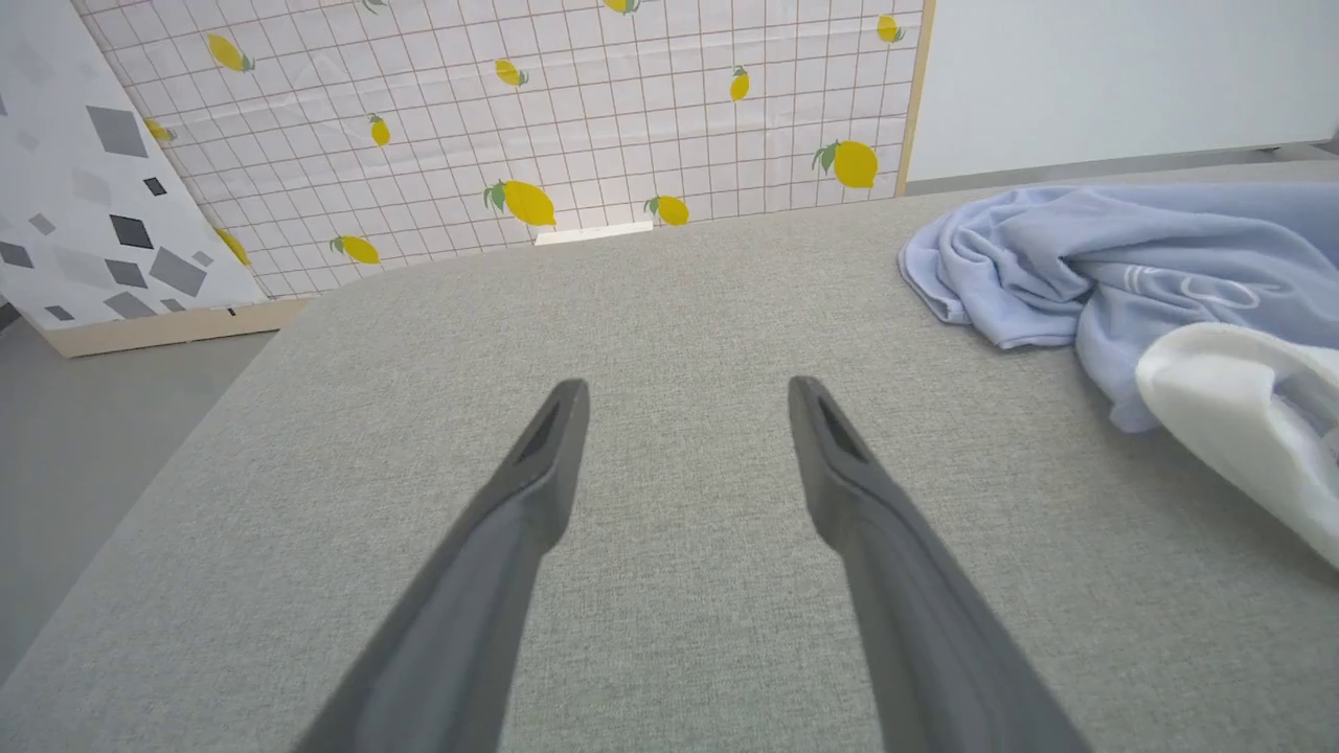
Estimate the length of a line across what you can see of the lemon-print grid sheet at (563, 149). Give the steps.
Physical size ~ 124.7 cm
Opposite edges: (164, 149), (901, 149)
Size in pixels = 901 - 164 = 737 px
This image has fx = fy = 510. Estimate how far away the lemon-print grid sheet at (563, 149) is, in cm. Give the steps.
Depth = focal length * physical size / size in pixels = 510 * 124.7 / 737 = 86.3 cm
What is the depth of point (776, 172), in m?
0.91
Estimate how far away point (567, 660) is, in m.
0.18
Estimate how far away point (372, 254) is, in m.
0.96
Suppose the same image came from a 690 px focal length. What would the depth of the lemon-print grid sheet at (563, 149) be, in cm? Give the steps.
Depth = focal length * physical size / size in pixels = 690 * 124.7 / 737 = 116.7 cm
